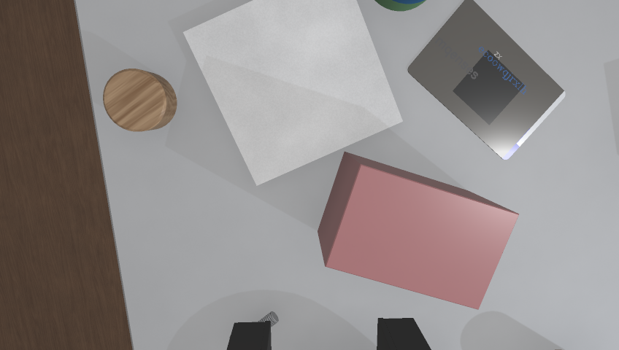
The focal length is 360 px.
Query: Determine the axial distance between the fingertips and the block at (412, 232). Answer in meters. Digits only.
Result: 0.043
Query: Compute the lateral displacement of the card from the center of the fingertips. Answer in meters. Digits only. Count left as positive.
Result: -0.104
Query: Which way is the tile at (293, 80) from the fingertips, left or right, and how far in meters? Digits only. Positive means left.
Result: +0.011
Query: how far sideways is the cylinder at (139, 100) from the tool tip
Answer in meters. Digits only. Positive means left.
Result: +0.092
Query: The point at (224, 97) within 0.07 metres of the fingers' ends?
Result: no
